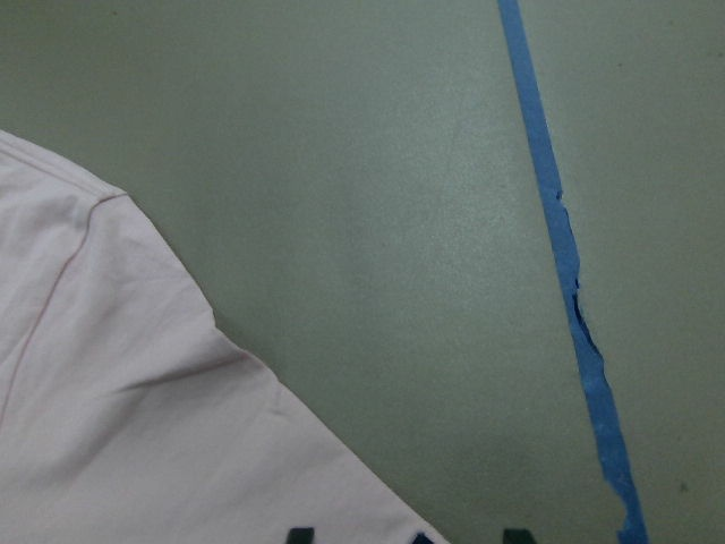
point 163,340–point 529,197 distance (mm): 166
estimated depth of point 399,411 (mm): 198
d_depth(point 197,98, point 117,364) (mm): 50
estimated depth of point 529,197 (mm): 227
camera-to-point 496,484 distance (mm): 186
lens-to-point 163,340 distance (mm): 217
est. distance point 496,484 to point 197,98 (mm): 223
